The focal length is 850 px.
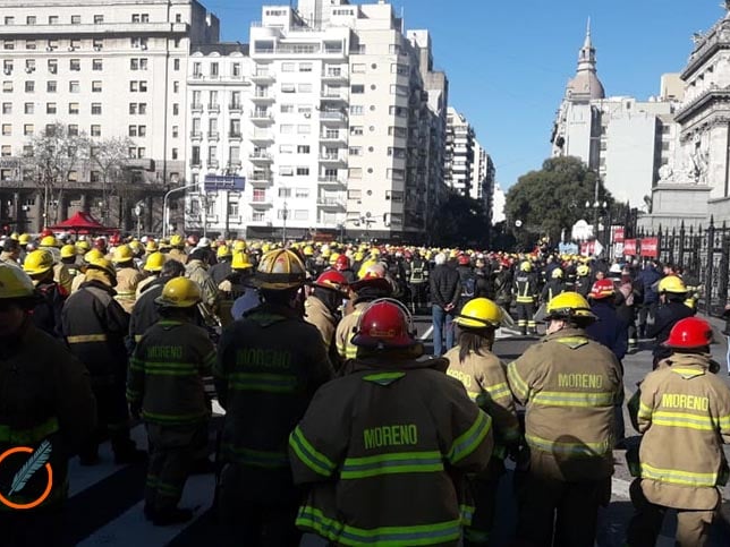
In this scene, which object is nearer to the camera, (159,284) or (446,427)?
(446,427)

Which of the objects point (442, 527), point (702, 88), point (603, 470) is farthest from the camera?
point (702, 88)

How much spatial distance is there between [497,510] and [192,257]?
7803mm

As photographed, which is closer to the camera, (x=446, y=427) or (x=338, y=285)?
(x=446, y=427)

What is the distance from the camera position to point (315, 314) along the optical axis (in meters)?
7.78

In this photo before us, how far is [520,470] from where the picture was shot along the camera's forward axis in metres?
5.32

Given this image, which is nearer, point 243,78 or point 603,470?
point 603,470

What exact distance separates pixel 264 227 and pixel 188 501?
234ft

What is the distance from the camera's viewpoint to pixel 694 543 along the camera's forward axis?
496cm

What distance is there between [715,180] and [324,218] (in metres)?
33.1

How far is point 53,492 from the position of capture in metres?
4.08

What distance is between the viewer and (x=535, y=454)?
5137 millimetres

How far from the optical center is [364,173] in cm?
7788

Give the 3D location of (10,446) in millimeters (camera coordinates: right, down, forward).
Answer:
(-1683, 824, 4013)

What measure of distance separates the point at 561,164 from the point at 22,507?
250 ft

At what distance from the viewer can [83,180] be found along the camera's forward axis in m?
79.2

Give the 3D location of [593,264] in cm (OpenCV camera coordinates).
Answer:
(625, -25, 2318)

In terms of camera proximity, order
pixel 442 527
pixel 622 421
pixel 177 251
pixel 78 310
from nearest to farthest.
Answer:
pixel 442 527
pixel 78 310
pixel 622 421
pixel 177 251

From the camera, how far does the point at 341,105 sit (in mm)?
76367

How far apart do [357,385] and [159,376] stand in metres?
2.97

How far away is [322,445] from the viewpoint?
3.27 metres

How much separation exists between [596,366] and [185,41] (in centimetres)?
8008

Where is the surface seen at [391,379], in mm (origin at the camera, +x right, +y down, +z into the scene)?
(104, 414, 3290)
